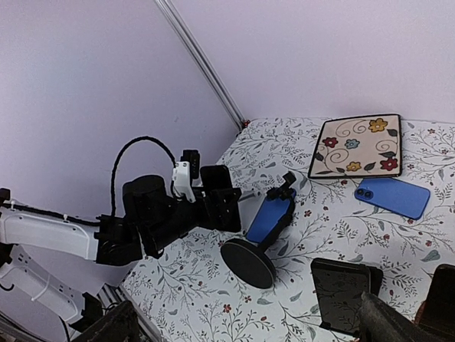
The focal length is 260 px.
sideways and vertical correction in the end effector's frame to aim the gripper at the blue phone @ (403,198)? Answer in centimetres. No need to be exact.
Right by 29 cm / down by 12 cm

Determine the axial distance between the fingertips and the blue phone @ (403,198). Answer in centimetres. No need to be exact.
31 cm

